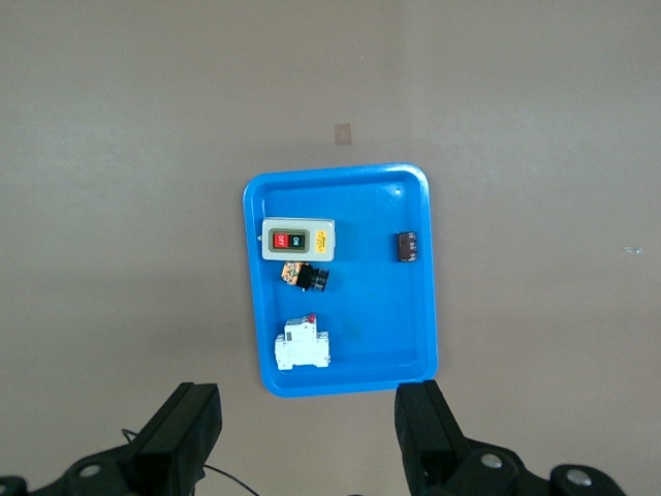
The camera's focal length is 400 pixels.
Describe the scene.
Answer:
A blue rectangular tray sits on a plain greyish-beige surface, holding several small electrical-looking parts. They include a grey box with red and black buttons, a part with a black knob, a white module and a small dark cylinder. Two black gripper fingers reach in from the bottom edge.
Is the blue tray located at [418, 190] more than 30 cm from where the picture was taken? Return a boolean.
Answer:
True
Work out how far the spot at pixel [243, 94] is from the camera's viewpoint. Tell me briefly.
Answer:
It's 57.5 cm away.
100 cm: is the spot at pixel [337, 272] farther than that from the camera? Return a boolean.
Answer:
False
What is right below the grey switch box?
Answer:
The part with a black knob
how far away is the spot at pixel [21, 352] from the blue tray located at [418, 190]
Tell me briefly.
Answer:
About 65.8 cm.
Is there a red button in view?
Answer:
Yes, there is a red button on the grey box.
